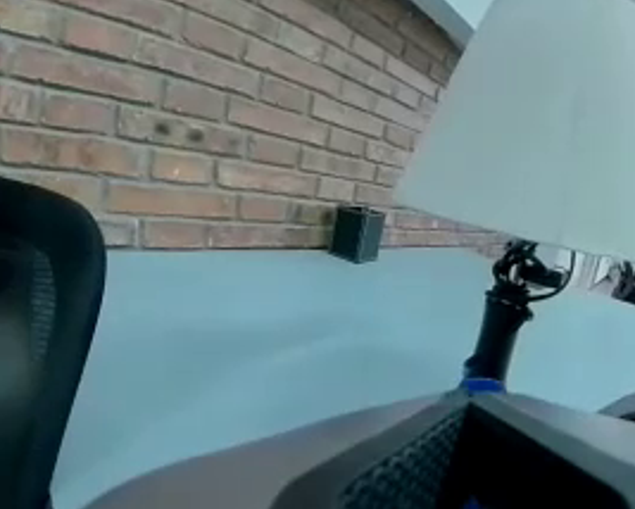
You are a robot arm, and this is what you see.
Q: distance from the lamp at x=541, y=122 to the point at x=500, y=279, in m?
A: Around 0.140 metres.
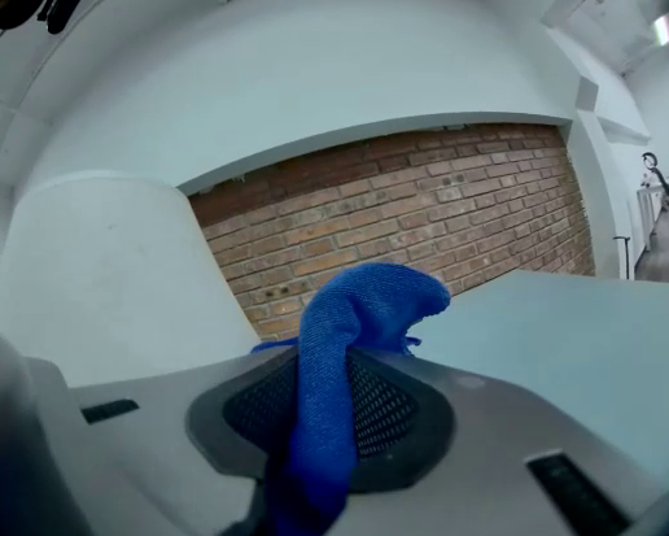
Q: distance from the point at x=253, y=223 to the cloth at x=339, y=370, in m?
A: Around 0.711 metres.
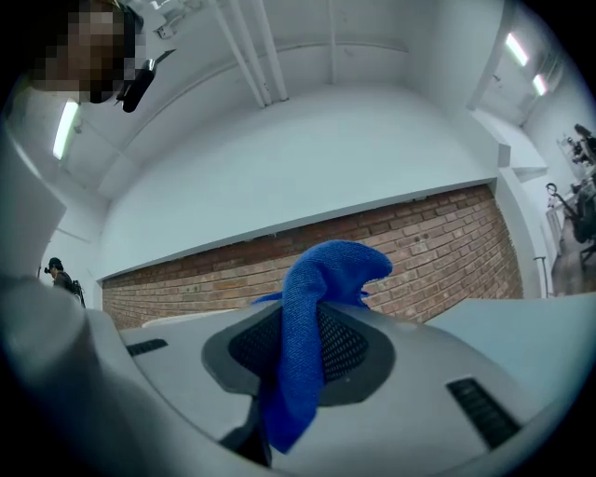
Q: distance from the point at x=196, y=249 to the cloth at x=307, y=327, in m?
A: Around 0.942 metres.
